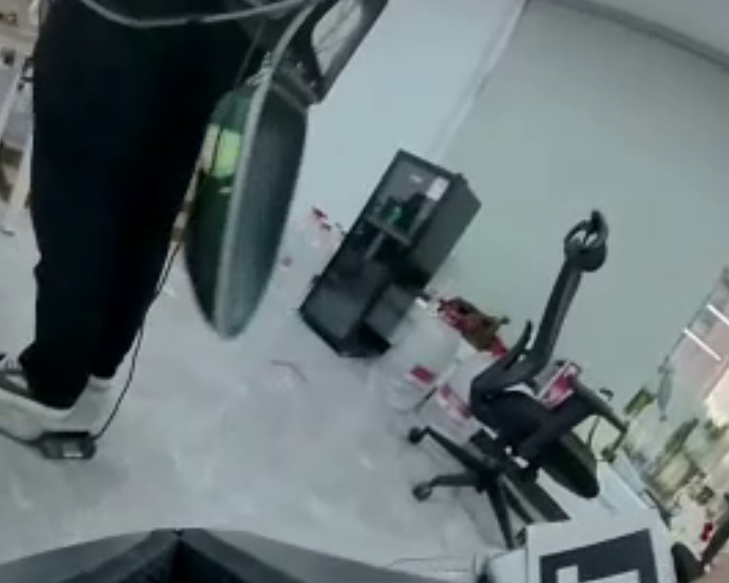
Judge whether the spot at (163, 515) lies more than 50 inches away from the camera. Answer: No.
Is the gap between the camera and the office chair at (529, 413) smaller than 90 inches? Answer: Yes.
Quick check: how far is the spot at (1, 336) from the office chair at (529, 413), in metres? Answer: 1.722 metres.
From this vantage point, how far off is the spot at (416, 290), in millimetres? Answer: 2482 millimetres.
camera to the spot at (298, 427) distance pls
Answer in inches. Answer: 54.9 inches.
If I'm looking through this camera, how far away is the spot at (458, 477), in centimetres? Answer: 164.5 centimetres.
